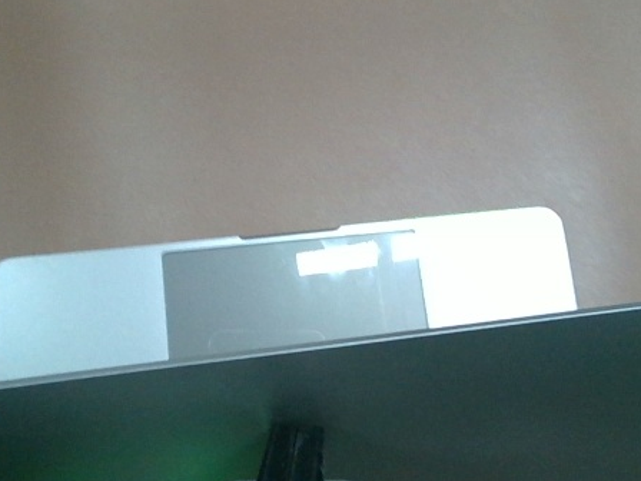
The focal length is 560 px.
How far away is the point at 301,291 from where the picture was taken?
29.1 cm

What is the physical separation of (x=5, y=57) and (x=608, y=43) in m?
0.355

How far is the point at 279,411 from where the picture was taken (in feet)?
0.496

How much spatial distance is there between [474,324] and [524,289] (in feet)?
0.565

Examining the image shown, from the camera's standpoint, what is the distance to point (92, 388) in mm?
141

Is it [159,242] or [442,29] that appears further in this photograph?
[442,29]

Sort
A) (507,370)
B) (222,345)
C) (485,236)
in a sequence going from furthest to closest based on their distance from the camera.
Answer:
1. (485,236)
2. (222,345)
3. (507,370)

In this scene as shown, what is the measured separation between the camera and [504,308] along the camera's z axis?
29.8 cm

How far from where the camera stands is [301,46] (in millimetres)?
324

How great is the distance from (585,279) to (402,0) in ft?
0.645

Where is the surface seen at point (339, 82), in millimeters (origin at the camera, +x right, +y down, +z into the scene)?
(11, -91, 322)

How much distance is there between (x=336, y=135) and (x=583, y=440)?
20.4cm

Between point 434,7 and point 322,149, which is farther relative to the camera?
point 434,7

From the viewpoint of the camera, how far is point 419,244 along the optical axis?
0.992ft

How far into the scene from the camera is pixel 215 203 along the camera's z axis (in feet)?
0.994

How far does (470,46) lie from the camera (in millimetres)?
332

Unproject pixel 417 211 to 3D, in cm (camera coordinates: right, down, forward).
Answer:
(5.4, -1.6, 31.1)

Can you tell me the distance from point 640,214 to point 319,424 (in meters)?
0.260

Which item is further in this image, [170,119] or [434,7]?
[434,7]

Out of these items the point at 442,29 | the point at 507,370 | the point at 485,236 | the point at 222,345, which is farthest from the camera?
the point at 442,29

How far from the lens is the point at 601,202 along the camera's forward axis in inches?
12.61

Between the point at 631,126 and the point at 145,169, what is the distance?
0.940 feet

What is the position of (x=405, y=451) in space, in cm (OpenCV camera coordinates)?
(2.6, 6.3, 16.4)
